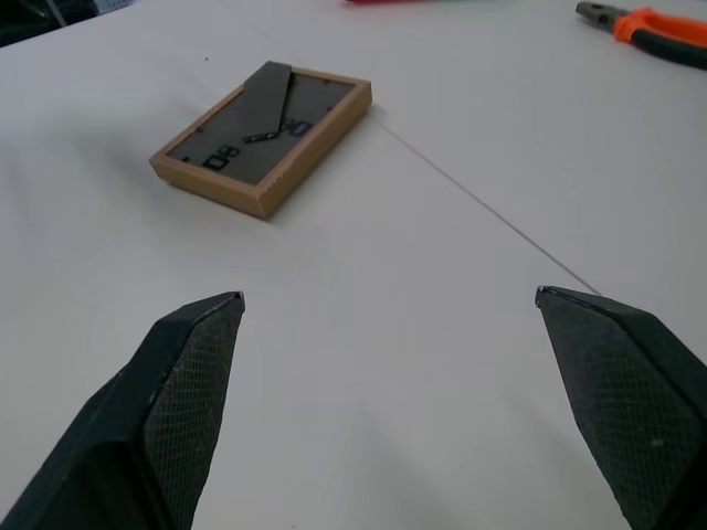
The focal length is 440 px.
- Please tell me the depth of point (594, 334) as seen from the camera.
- Roughly 7.9 cm.
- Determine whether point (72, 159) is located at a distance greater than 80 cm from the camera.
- No.
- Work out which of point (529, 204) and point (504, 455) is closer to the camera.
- Point (504, 455).
